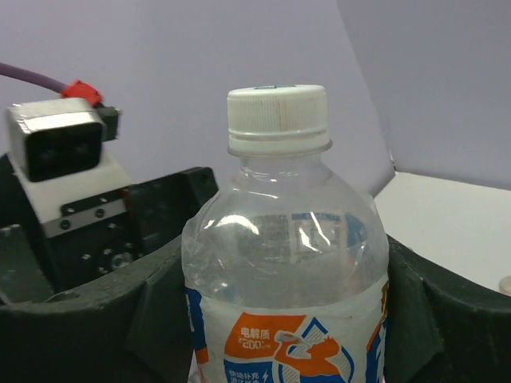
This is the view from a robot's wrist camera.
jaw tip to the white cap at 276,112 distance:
6.8 cm.
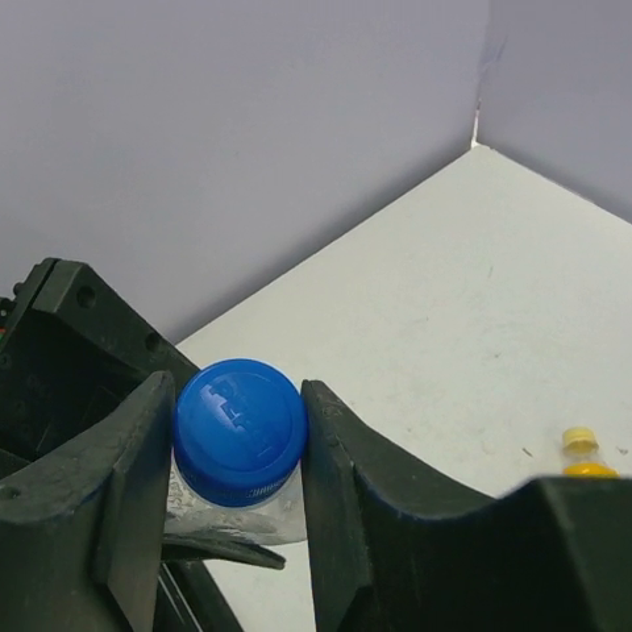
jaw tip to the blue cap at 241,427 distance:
2.7 cm.
